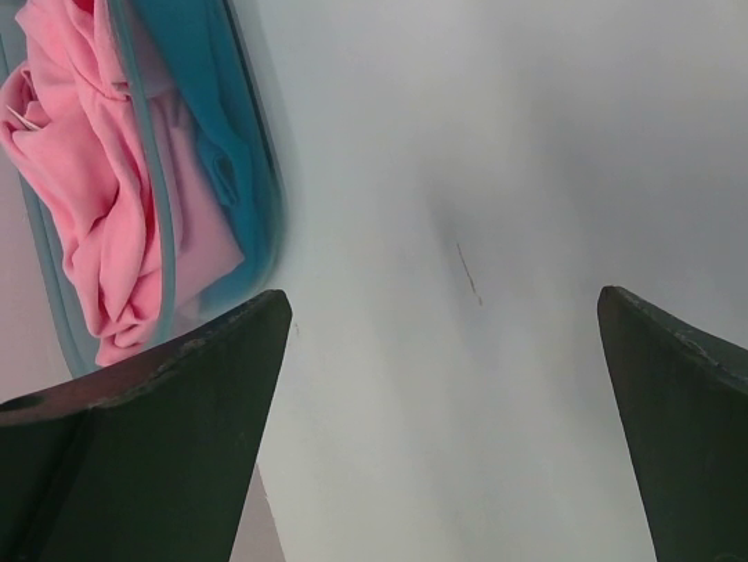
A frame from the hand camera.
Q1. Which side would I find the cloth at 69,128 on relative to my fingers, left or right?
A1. Left

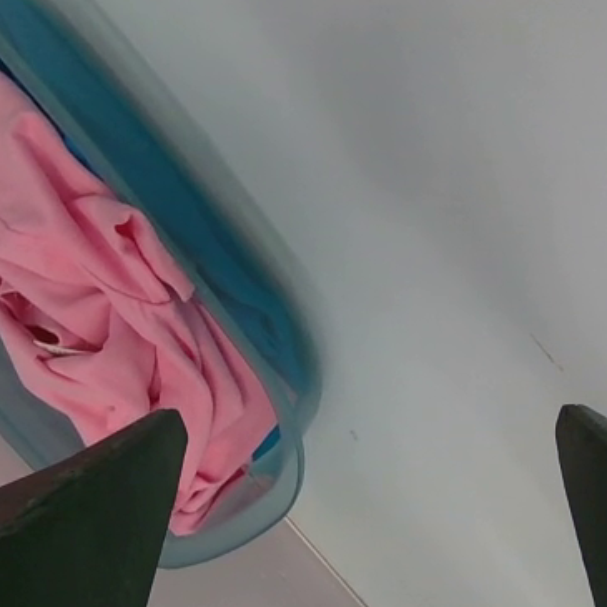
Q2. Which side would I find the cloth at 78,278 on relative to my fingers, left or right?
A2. Left

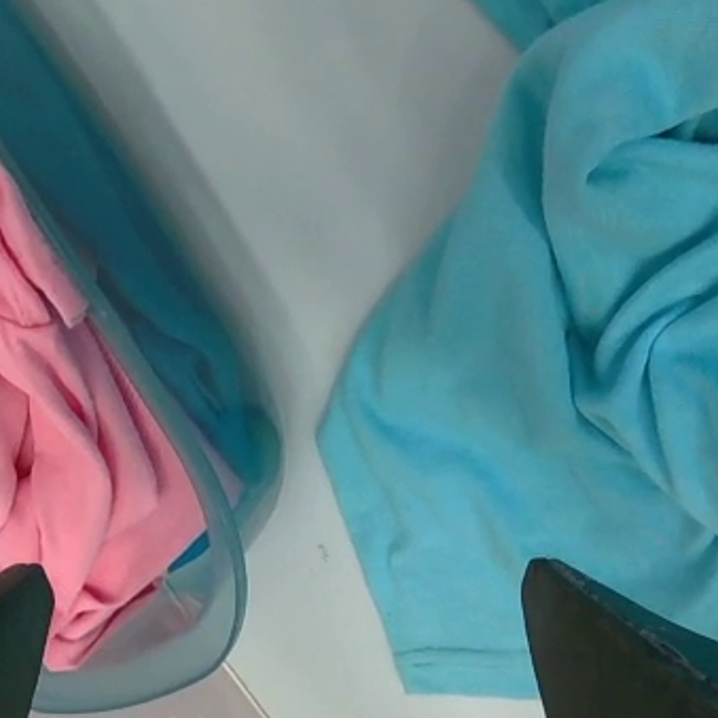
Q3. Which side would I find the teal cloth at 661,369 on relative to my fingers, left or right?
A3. Right

